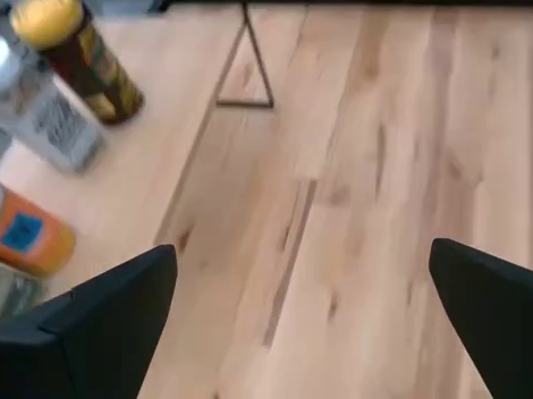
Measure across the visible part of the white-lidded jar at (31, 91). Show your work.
True span ≈ 5.3 cm
Opposite edges: (6, 129), (47, 68)
Apparent span = √((47 − 6)² + (129 − 68)²) = 73 px
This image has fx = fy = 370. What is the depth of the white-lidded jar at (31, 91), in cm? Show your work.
Distance from the camera = focal length × true span / apparent span = 370 × 5.3 / 73 = 26.9 cm
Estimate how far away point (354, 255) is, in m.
0.392
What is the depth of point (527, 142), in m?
0.417
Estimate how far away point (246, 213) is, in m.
0.440
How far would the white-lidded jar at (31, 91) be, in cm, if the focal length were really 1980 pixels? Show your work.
Distance from the camera = focal length × true span / apparent span = 1980 × 5.3 / 73 = 143.8 cm
